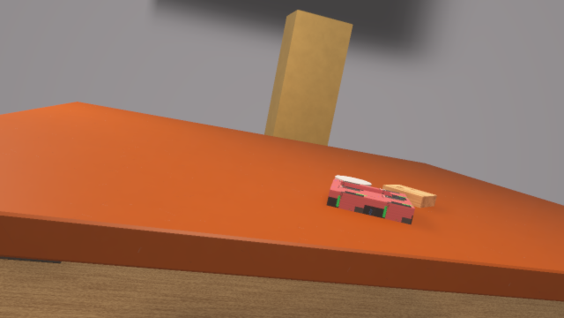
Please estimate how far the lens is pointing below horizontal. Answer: 7°
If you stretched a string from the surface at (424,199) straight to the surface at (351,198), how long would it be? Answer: 16.8cm
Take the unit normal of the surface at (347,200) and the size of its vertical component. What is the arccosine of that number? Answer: 90°
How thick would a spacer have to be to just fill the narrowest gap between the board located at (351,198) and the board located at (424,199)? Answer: 4.4cm
